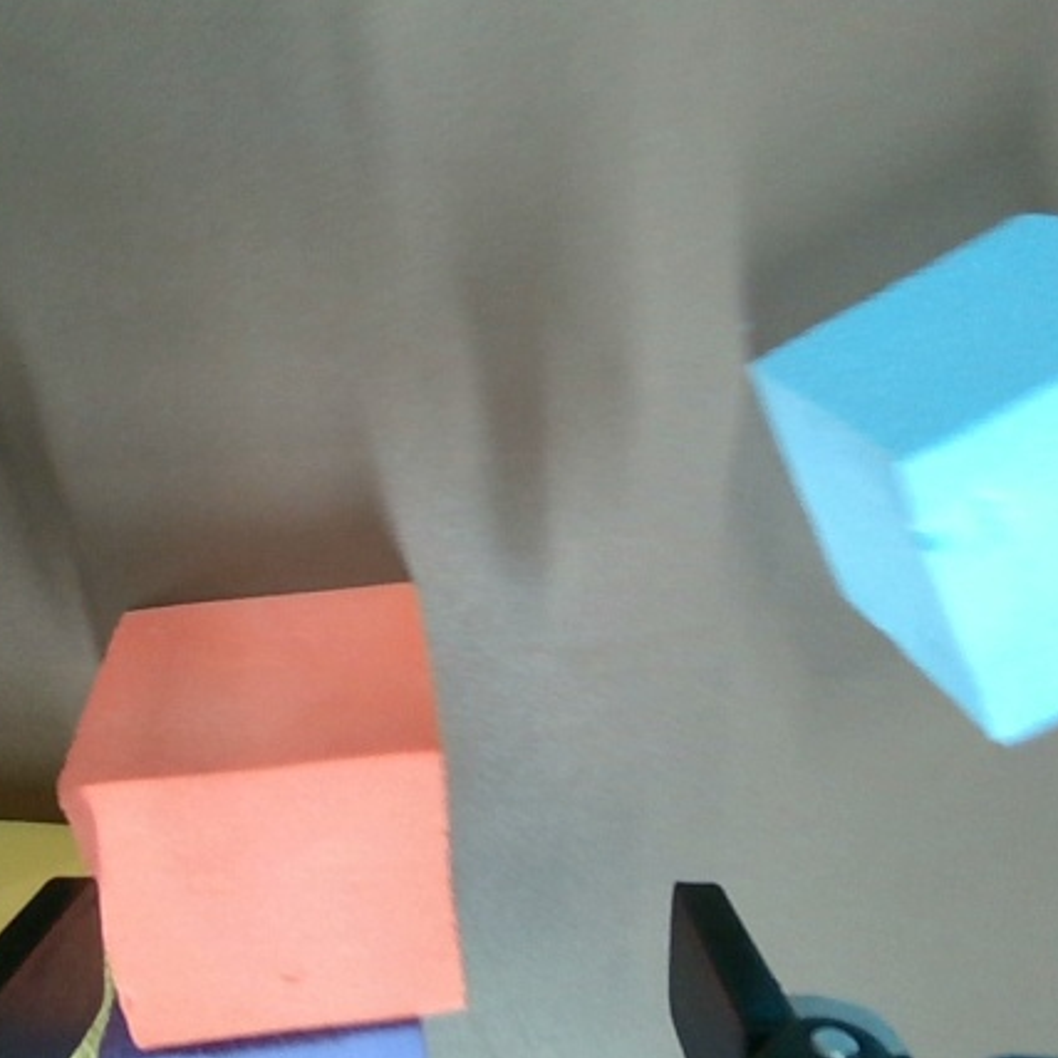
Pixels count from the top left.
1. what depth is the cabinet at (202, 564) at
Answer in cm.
cabinet not visible
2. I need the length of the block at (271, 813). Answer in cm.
8.1 cm
